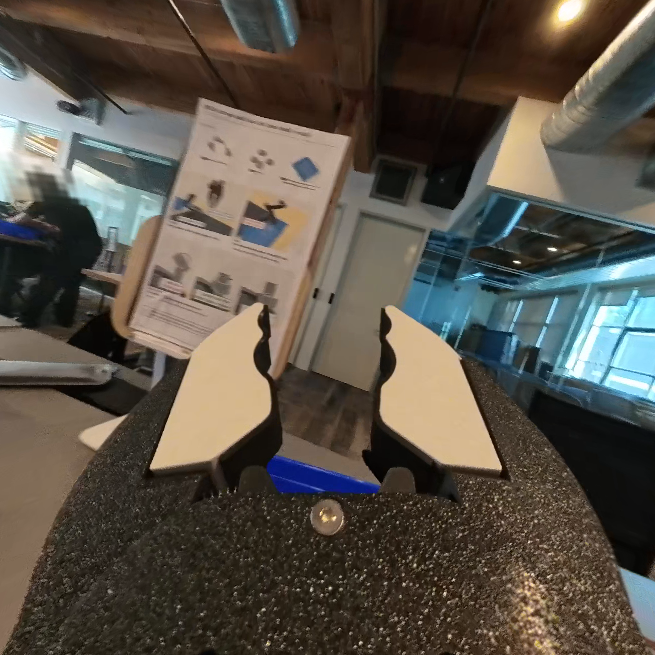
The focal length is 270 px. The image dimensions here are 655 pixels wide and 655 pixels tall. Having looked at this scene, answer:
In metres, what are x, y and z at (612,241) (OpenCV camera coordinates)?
(3.782, -1.137, 3.642)

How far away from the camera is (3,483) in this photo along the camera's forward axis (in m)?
0.32

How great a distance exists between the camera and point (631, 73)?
5.087 feet

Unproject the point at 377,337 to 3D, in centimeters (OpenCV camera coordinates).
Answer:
(70.8, 14.8, 392.0)

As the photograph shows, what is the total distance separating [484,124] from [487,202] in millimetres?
1124

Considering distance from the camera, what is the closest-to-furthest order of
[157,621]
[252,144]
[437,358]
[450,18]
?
1. [157,621]
2. [437,358]
3. [252,144]
4. [450,18]

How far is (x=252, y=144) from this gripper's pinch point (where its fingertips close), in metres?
0.49

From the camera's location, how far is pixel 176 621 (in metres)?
0.04

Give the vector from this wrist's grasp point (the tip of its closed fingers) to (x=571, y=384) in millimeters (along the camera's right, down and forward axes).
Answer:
(3135, 740, 3391)

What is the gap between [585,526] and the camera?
0.166 feet

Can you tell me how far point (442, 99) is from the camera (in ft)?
9.43

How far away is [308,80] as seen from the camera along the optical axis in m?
3.22

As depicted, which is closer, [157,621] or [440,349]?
[157,621]

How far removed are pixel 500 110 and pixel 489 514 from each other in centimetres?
384.0

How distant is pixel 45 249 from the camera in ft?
8.80

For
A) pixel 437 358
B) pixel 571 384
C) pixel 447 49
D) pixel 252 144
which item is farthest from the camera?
pixel 571 384

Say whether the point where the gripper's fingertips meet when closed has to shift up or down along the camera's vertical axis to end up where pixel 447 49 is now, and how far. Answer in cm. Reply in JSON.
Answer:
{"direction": "up", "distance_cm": 236.4}

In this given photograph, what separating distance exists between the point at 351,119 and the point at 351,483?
9.789 ft

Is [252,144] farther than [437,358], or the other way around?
[252,144]

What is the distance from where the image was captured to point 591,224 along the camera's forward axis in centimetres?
357.9

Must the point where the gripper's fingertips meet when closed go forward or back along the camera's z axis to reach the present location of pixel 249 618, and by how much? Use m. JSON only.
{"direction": "back", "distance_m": 0.105}

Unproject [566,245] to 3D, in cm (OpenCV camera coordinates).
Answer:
(366.6, -126.6, 422.2)

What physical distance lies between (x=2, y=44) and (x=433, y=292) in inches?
240.34

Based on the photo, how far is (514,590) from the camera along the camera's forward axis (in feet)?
0.13

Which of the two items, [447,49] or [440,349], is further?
[447,49]

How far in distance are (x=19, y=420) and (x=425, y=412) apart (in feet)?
2.05

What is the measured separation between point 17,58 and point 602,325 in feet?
30.96
